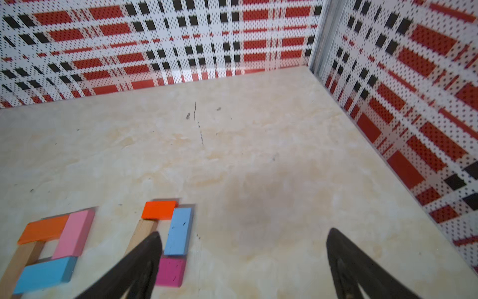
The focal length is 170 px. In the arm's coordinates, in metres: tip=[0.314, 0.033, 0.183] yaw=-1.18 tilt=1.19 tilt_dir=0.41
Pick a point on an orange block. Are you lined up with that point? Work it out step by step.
Orange block: pixel (158, 210)
Spot straight below the gripper: (245, 280)
Error right in the picture ≈ -0.140 m
Error up in the picture ≈ 0.083 m
Picture right, in the arm's axes = (cos(yaw), sin(yaw)) = (cos(-1.18), sin(-1.18)) = (0.381, -0.925)
Picture up, in the arm's axes = (-sin(yaw), cos(yaw)) = (0.925, 0.381)
Move = error right × picture right + error up × picture up = -0.140 × (0.381, -0.925) + 0.083 × (0.925, 0.381) = (0.023, 0.161) m
Goal = tip + move = (0.314, 0.033) + (0.023, 0.161) = (0.337, 0.194) m
Length of the move = √(0.023² + 0.161²) = 0.163 m
Lined up (within 0.02 m)? 0.163 ≥ 0.02, so no
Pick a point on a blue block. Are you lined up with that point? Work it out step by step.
Blue block: pixel (181, 220)
Spot straight below the gripper: (245, 280)
Error right in the picture ≈ -0.097 m
Error up in the picture ≈ 0.067 m
Picture right, in the arm's axes = (cos(yaw), sin(yaw)) = (cos(-1.18), sin(-1.18)) = (0.381, -0.925)
Picture up, in the arm's axes = (-sin(yaw), cos(yaw)) = (0.925, 0.381)
Move = error right × picture right + error up × picture up = -0.097 × (0.381, -0.925) + 0.067 × (0.925, 0.381) = (0.025, 0.115) m
Goal = tip + move = (0.314, 0.033) + (0.025, 0.115) = (0.339, 0.148) m
Length of the move = √(0.025² + 0.115²) = 0.118 m
Lined up (within 0.02 m)? 0.118 ≥ 0.02, so no
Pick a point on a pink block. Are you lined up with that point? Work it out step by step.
Pink block: pixel (73, 236)
Spot straight below the gripper: (245, 280)
Error right in the picture ≈ -0.256 m
Error up in the picture ≈ 0.046 m
Picture right, in the arm's axes = (cos(yaw), sin(yaw)) = (cos(-1.18), sin(-1.18)) = (0.381, -0.925)
Picture up, in the arm's axes = (-sin(yaw), cos(yaw)) = (0.925, 0.381)
Move = error right × picture right + error up × picture up = -0.256 × (0.381, -0.925) + 0.046 × (0.925, 0.381) = (-0.055, 0.254) m
Goal = tip + move = (0.314, 0.033) + (-0.055, 0.254) = (0.259, 0.287) m
Length of the move = √((-0.055)² + 0.254²) = 0.260 m
Lined up (within 0.02 m)? 0.260 ≥ 0.02, so no
